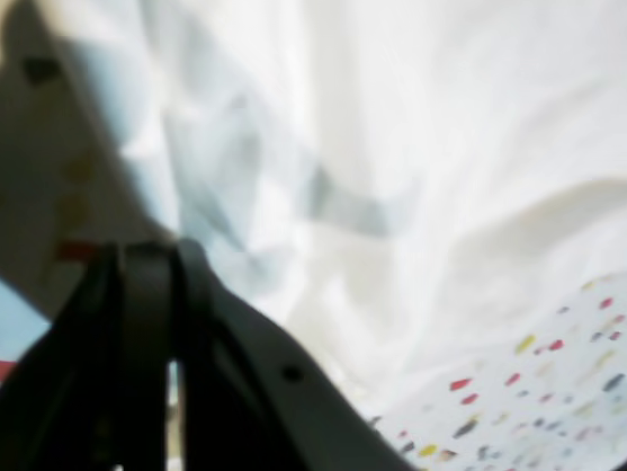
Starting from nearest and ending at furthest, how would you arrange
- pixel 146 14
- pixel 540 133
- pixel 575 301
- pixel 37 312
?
pixel 146 14 → pixel 37 312 → pixel 540 133 → pixel 575 301

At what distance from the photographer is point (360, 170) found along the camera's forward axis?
15.2cm

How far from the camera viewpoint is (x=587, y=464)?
0.50m

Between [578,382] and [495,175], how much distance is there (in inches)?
8.93

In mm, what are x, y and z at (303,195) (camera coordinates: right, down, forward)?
(-3, -9, 144)

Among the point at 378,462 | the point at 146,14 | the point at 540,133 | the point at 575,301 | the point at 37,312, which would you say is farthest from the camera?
the point at 575,301

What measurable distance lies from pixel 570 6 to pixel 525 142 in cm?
3.5

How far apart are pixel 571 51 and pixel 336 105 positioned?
0.237 ft

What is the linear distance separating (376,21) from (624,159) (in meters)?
0.12

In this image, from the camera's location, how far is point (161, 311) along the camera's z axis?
0.09 metres

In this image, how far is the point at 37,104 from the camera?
10.8 centimetres

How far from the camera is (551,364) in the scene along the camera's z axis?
334mm

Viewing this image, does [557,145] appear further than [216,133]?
Yes

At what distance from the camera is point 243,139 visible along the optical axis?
12.5cm

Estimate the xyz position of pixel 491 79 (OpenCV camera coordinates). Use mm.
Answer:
(40, -36, 166)

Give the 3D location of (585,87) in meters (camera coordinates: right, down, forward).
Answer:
(0.069, -0.038, 0.190)

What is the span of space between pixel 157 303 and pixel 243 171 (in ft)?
0.15

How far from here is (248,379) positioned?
0.08 m

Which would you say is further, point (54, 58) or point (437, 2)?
point (437, 2)

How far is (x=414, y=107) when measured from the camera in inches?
6.03

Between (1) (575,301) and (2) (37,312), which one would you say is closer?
(2) (37,312)

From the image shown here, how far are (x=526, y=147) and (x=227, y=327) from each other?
0.418 ft

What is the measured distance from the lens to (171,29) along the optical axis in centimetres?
10.5
